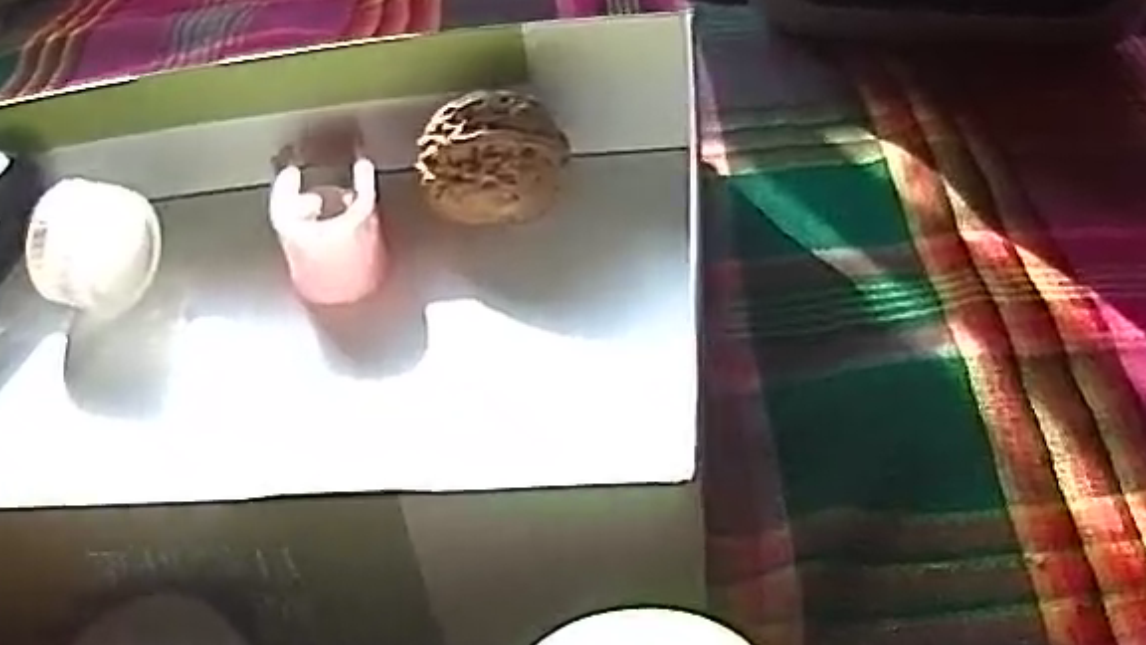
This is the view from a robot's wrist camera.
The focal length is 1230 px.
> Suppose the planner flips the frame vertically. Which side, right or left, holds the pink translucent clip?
left
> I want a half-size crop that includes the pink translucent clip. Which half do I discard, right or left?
right
